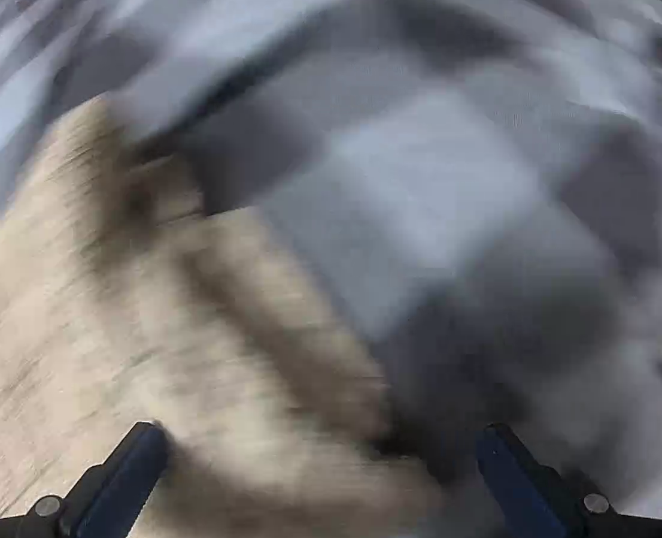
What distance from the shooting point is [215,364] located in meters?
0.089

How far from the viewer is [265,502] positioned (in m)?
0.080

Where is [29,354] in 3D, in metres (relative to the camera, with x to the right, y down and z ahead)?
(-0.099, 0.024, 0.089)

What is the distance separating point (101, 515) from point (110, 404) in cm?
3.6

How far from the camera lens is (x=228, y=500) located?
0.263 ft

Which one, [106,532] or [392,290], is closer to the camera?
[106,532]

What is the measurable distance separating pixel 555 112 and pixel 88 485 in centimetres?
18.3

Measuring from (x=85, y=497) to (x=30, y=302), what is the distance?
0.070 metres

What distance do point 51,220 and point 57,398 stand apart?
5.7 centimetres

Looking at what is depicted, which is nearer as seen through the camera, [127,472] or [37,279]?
[127,472]

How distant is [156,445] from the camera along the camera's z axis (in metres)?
0.082

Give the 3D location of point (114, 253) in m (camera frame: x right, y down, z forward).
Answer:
(-0.062, -0.006, 0.094)

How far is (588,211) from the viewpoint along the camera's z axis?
100 millimetres

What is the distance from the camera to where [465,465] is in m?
0.095

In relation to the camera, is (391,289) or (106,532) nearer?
(106,532)

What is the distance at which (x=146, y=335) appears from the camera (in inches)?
3.53

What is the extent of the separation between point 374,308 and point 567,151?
0.089m

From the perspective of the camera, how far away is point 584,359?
0.305 feet

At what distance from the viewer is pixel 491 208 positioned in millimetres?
108

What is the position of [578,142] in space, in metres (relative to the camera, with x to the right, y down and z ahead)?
(0.088, -0.049, 0.106)

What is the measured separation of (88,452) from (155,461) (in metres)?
0.027
